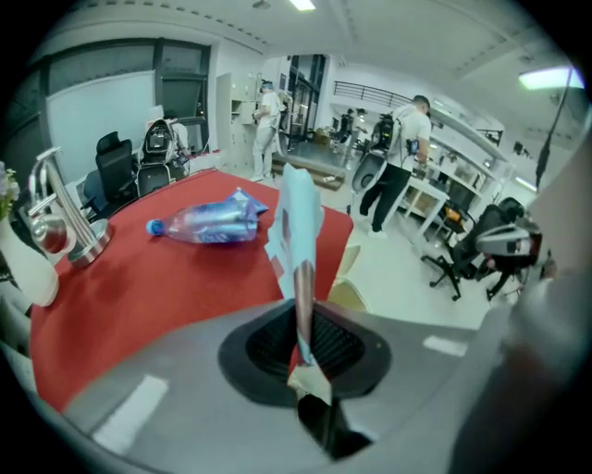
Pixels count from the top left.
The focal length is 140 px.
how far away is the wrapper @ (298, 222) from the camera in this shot 4.0 inches
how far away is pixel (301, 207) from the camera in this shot 4.2 inches
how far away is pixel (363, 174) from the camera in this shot 52.0 inches
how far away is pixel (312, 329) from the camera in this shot 3.5 inches
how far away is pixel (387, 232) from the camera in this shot 67.0 inches
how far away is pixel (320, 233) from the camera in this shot 11.3 inches
